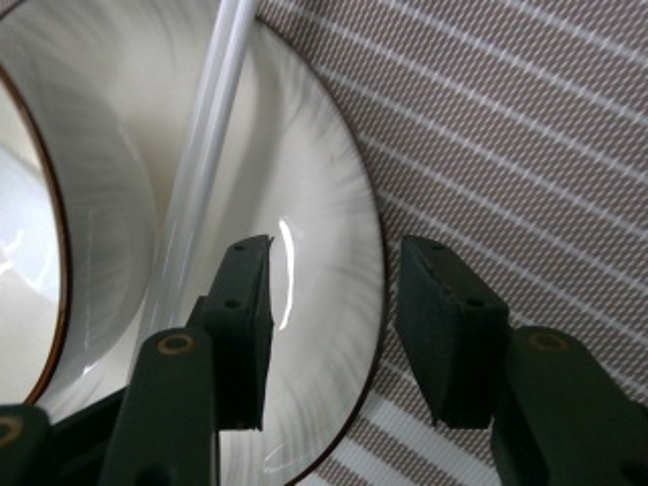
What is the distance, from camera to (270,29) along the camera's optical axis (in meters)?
0.139

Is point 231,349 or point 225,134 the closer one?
point 231,349

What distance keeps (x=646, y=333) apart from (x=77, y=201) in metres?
0.157

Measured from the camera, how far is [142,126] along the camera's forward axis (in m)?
0.157

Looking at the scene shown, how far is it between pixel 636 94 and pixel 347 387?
11.4cm

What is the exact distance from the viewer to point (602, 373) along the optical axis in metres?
0.064

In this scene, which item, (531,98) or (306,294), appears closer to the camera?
(531,98)

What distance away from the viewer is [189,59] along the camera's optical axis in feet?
0.473

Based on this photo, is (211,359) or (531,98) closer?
(211,359)

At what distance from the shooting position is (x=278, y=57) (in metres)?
0.134

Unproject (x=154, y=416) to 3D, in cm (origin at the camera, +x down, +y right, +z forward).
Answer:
(2.2, -2.2, 5.5)

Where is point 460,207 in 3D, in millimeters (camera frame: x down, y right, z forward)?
(-11, 42, 140)

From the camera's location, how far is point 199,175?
148 mm

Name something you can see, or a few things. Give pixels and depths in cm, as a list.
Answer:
- saucer [318, 215]: 14.3 cm
- white rod [199, 171]: 14.8 cm

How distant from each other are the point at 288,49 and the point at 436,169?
0.194 ft

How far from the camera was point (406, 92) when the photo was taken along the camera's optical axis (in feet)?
0.452

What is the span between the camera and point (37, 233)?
0.480ft
